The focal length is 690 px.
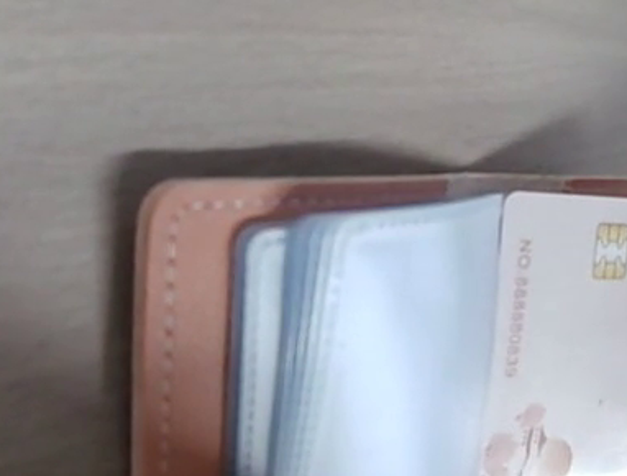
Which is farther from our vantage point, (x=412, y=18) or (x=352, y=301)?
(x=412, y=18)

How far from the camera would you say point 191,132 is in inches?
3.40

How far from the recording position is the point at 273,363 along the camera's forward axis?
88 millimetres

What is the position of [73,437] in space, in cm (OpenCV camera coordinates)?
(-2.9, 2.5, 7.9)

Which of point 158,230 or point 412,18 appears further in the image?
point 412,18

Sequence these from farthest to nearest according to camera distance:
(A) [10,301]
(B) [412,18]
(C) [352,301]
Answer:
(B) [412,18], (C) [352,301], (A) [10,301]

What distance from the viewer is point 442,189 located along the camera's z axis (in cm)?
11.2

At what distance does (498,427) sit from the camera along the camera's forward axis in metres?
0.125

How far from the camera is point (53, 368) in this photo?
7.6cm

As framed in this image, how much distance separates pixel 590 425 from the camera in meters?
0.132

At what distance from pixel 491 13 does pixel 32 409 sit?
0.112 m

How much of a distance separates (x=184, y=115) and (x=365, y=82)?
1.36 inches

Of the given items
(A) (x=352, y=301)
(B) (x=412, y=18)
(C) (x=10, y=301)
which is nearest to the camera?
(C) (x=10, y=301)

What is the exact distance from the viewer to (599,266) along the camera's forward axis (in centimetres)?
12.6

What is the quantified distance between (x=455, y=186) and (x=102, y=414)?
2.63 inches

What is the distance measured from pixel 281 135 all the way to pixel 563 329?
0.068 meters

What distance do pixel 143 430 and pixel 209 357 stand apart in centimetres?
1.3

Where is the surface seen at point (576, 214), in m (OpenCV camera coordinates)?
(0.050, -0.004, 0.122)

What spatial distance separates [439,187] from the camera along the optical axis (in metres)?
0.112

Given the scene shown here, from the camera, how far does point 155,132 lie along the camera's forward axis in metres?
0.083

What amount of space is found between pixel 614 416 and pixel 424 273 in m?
0.066

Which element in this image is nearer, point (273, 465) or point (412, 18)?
point (273, 465)

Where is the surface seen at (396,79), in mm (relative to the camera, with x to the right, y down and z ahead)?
(14, -26, 113)
